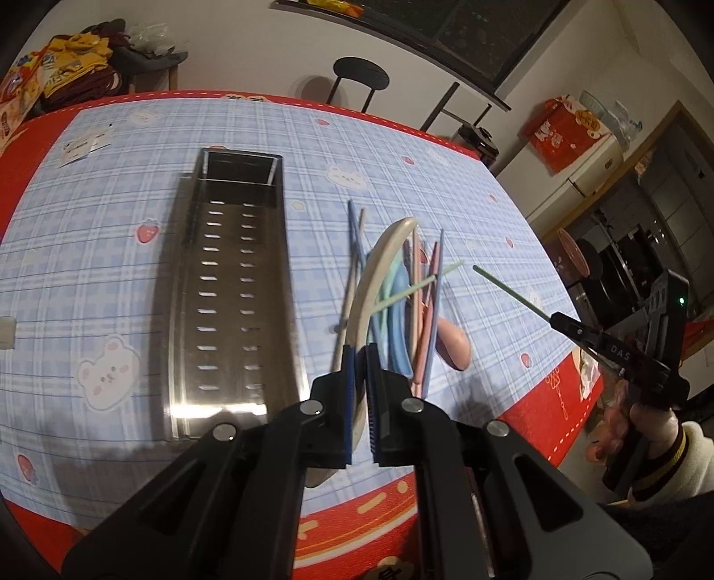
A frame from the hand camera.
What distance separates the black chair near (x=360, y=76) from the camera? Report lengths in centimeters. 89.9 cm
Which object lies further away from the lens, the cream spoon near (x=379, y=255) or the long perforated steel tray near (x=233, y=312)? The long perforated steel tray
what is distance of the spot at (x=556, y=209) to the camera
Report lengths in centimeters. 153.0 cm
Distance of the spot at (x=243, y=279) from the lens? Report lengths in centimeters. 23.4 cm
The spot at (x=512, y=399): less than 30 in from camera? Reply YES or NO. YES
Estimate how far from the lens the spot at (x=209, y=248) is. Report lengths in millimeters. 232 mm
